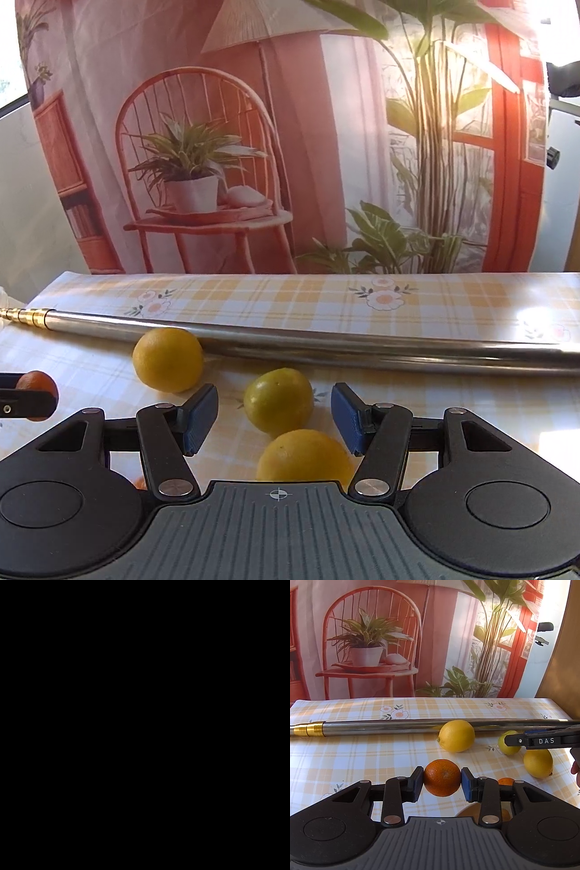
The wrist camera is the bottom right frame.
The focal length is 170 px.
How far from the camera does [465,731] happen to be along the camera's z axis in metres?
0.27

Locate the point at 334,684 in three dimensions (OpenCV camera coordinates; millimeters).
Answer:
(-455, -187, 645)

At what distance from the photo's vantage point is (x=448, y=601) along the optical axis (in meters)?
0.49

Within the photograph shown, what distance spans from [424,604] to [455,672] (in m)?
0.32

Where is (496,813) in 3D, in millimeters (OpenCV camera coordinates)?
(27, 38, 61)

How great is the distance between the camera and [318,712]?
33.8 cm

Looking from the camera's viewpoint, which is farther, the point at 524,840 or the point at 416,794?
the point at 416,794

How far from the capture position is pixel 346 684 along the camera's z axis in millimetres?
658

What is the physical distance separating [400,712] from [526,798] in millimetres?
330

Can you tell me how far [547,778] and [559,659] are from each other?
20.29 inches

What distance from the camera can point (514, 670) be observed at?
2.268 feet

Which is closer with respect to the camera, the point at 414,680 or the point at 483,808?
the point at 483,808

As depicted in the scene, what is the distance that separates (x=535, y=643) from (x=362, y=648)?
0.92 m

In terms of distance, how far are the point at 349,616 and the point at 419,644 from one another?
0.31m

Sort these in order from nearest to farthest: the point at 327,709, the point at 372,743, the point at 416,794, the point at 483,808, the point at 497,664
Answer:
the point at 483,808
the point at 416,794
the point at 372,743
the point at 327,709
the point at 497,664

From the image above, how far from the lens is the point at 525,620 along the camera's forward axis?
539 millimetres

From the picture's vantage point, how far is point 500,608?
50.7cm

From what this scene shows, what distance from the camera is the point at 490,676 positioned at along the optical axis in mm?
706

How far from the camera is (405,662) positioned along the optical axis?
642 millimetres

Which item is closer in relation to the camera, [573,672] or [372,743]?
[372,743]

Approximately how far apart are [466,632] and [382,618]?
1.078 feet

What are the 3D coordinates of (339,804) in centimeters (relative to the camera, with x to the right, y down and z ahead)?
(-4.5, 3.7, 6.3)

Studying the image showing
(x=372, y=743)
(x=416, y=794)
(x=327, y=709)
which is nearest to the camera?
(x=416, y=794)
